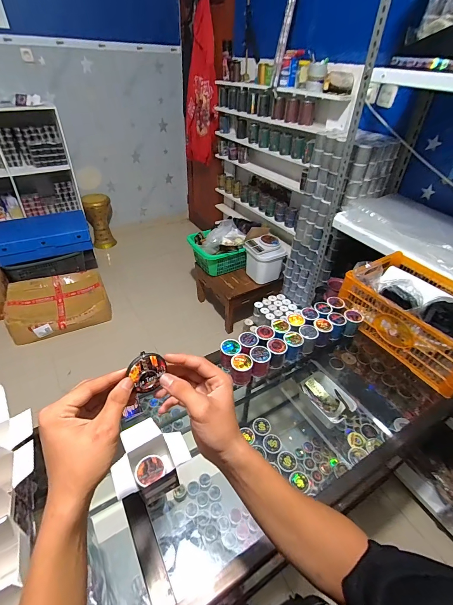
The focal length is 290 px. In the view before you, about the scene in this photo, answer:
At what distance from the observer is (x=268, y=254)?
5.879 feet

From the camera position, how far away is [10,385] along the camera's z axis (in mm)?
1715

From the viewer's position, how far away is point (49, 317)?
202.0cm

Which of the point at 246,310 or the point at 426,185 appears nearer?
the point at 426,185

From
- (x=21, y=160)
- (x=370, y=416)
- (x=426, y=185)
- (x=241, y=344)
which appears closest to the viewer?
(x=241, y=344)

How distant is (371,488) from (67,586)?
1.594 metres

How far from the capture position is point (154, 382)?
33.8 cm

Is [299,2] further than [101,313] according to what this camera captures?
No

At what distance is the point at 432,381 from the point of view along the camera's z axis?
78.8 centimetres

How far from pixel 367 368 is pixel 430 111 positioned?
1073mm

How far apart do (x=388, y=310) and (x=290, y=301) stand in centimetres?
96.0

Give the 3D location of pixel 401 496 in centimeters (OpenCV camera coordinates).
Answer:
(82.9, 91.7, 137.4)

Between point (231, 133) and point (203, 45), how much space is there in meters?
0.696

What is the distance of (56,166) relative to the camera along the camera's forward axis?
2.303m

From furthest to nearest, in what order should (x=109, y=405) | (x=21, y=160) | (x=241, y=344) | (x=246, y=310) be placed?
(x=21, y=160) → (x=246, y=310) → (x=241, y=344) → (x=109, y=405)

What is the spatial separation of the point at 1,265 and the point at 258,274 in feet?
5.924

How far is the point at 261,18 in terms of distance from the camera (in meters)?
1.658

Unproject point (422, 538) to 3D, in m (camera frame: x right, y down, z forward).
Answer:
(0.866, 1.039, 1.285)

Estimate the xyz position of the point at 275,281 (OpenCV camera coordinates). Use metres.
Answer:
(0.317, -0.135, 1.895)

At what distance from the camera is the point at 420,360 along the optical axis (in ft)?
2.621

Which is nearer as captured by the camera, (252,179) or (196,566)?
(196,566)

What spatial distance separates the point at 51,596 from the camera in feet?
0.791

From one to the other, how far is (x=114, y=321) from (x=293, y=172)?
1.489 m
